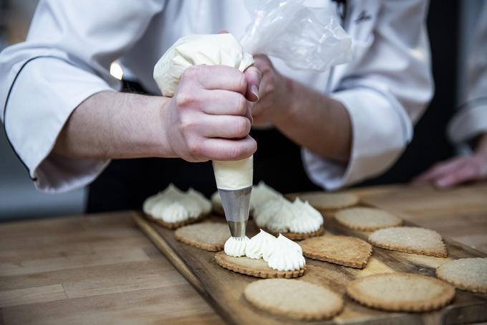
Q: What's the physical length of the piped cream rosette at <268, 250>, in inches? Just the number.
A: 3
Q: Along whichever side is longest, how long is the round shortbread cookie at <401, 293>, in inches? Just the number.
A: 3
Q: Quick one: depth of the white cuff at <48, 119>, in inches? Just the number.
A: 32
